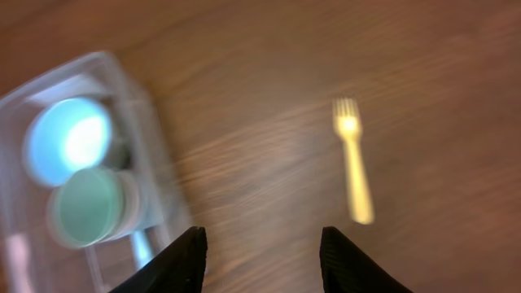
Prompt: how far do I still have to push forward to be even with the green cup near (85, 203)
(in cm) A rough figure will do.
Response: 15 cm.

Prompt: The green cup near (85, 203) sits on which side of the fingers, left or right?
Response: Left.

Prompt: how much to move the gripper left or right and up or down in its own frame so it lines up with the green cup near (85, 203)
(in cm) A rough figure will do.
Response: Left by 18 cm / down by 10 cm.

